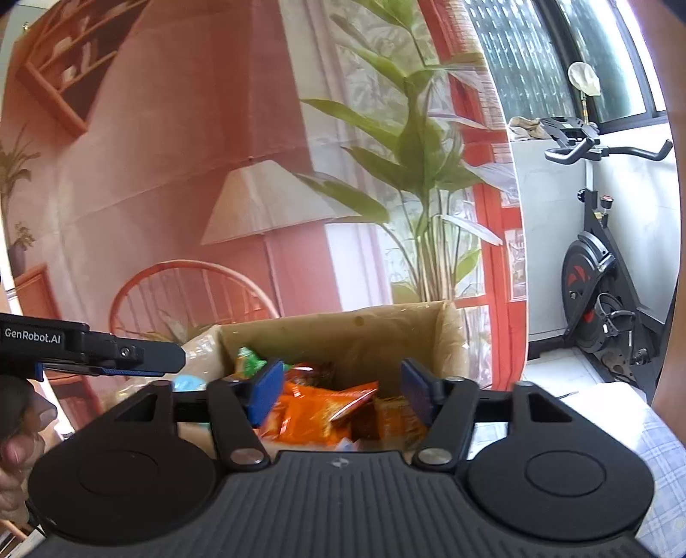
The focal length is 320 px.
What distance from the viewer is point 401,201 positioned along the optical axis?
52.5 centimetres

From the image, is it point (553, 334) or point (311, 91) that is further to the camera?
point (553, 334)

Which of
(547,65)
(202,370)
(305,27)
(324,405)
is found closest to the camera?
(324,405)

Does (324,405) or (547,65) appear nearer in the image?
(324,405)

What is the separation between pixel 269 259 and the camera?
1.756ft

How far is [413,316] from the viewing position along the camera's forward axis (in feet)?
0.98

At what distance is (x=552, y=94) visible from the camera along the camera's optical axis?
1.25 metres

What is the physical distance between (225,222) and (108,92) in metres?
0.40

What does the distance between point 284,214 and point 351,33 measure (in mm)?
363

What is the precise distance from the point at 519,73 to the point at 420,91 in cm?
142.7

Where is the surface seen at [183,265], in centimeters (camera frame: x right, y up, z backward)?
(-28.3, 3.7, -52.5)

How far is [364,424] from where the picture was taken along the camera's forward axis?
10.80 inches

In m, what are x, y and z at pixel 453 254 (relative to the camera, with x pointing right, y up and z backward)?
(0.198, 0.055, -0.541)

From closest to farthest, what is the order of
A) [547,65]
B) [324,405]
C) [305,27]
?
[324,405], [305,27], [547,65]

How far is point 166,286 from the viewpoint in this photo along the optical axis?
53.2 cm

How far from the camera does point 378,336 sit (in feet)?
1.03

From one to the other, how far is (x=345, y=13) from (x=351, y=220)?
0.41m

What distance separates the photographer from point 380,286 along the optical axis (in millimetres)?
559

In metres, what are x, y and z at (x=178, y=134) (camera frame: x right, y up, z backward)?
(-0.288, 0.268, -0.469)

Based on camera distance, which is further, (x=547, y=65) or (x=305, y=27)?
(x=547, y=65)

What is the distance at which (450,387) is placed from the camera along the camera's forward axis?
0.09 metres

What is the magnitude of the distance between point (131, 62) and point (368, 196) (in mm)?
562

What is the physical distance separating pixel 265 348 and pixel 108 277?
0.42 meters
